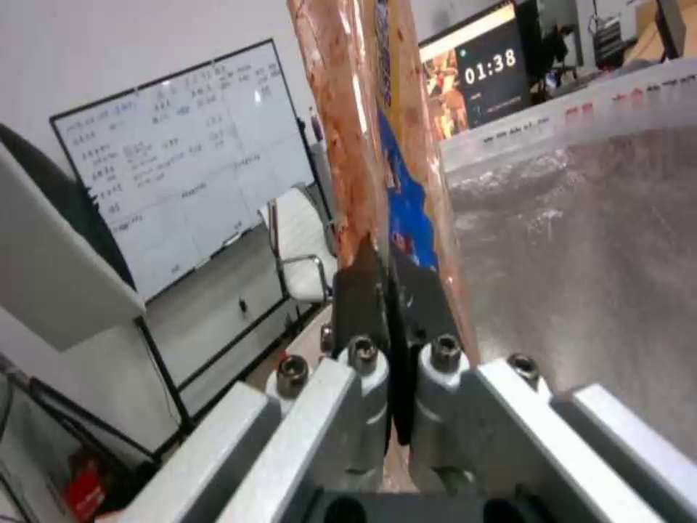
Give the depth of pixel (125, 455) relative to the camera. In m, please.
2.353
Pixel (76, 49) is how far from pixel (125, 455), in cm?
201.2
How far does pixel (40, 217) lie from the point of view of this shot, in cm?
113.8
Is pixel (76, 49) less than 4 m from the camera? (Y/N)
Y.
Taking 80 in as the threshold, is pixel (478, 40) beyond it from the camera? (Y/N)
N.
